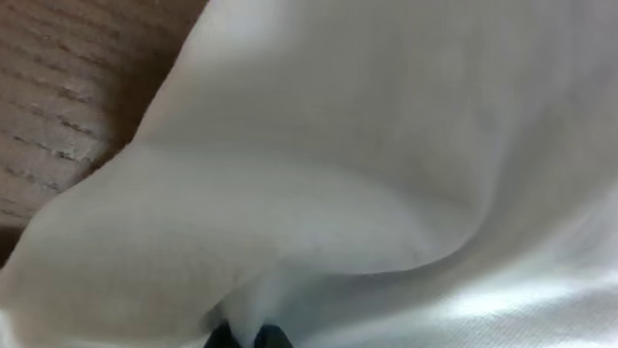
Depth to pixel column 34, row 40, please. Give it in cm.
7.4 centimetres.

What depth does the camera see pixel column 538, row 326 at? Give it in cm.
9.6 centimetres.

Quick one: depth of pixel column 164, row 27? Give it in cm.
7.6 centimetres.

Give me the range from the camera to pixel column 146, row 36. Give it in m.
0.076 metres.

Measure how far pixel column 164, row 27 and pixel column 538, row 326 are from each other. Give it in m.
0.087 metres.

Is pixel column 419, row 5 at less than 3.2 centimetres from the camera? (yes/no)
No.

